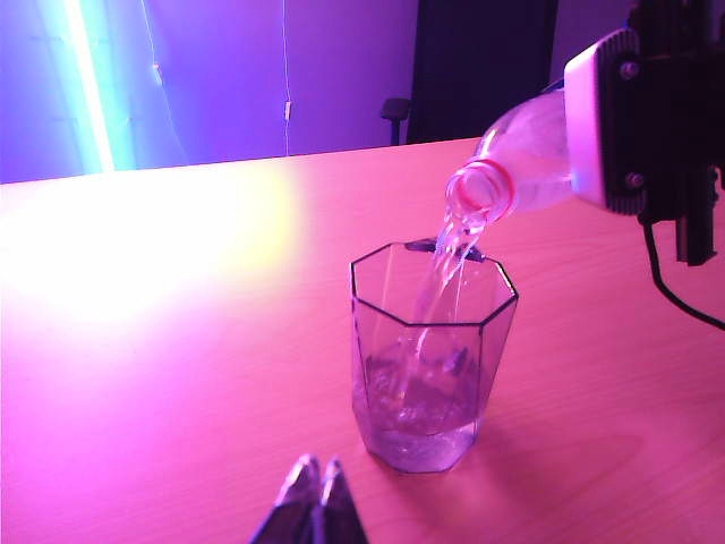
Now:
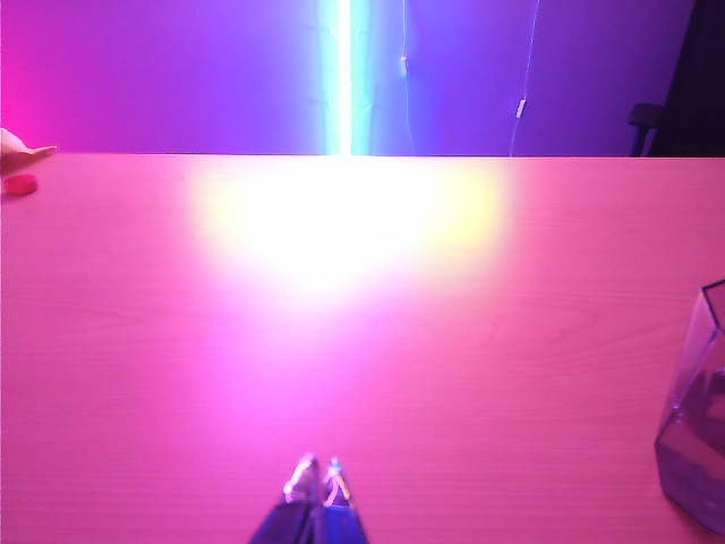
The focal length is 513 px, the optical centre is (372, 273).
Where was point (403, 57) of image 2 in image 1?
[155, 65]
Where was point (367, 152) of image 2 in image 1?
[134, 166]
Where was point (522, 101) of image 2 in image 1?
[288, 103]
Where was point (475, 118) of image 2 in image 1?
[245, 122]
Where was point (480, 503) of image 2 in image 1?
[197, 514]
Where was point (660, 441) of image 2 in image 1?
[355, 404]
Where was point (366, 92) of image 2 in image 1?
[119, 103]
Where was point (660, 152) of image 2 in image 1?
[414, 139]
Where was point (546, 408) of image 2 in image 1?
[270, 400]
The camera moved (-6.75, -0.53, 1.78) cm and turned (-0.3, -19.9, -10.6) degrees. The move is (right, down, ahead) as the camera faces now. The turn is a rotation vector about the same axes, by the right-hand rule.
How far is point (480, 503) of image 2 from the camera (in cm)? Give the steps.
Same point in image 1: (197, 514)
Lens distortion: small
Corrected for the turn = (197, 514) rotated by (0.3, 19.9, 10.6) degrees = (343, 477)
Disparity in x = 343 - 480 = -137 px
Pixels from centre = 343 - 372 = -29 px
Depth = (focal length * move right - pixels from centre * move ahead) / disparity = (513 * (-6.75) - (-29) * 1.78) / (-137) = (-3462.75 - (-51.62)) / (-137) = -3411.13 / (-137) = 24.9 cm
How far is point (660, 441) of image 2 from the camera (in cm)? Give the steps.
Same point in image 1: (355, 404)
Lens distortion: small
Corrected for the turn = (355, 404) rotated by (0.3, 19.9, 10.6) degrees = (512, 418)
Disparity in x = 512 - 660 = -148 px
Pixels from centre = 512 - 372 = 140 px
Depth = (focal length * move right - pixels from centre * move ahead) / disparity = (513 * (-6.75) - 140 * 1.78) / (-148) = (-3462.75 - 249.2) / (-148) = -3711.95 / (-148) = 25.1 cm
